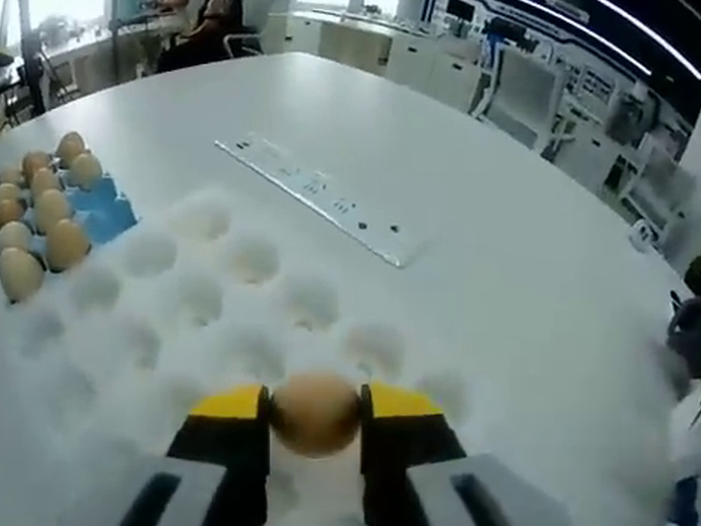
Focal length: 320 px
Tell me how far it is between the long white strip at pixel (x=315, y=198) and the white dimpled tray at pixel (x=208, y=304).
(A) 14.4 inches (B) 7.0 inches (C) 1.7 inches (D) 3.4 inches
B
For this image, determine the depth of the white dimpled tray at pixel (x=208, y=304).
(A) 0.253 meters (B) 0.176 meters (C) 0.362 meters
B
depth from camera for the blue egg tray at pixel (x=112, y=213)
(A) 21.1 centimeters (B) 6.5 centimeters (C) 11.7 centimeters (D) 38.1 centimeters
A
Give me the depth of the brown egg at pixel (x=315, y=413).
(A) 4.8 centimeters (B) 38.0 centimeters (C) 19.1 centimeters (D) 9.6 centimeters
D
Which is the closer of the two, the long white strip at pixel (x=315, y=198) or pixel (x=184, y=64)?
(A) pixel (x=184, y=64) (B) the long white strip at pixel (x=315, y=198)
B
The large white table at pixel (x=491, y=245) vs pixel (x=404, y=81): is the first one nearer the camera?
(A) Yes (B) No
A
